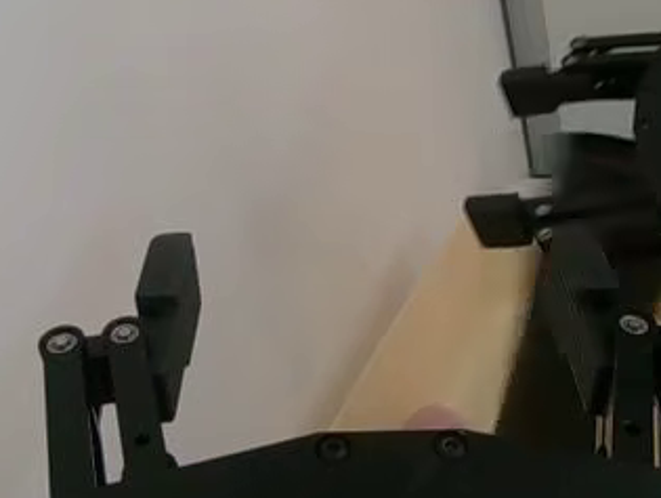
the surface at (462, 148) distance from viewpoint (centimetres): 63
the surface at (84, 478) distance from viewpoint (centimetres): 14
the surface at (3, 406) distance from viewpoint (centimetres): 25
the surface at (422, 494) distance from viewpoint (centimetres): 12
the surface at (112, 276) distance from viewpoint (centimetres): 29
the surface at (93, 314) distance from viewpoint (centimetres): 28
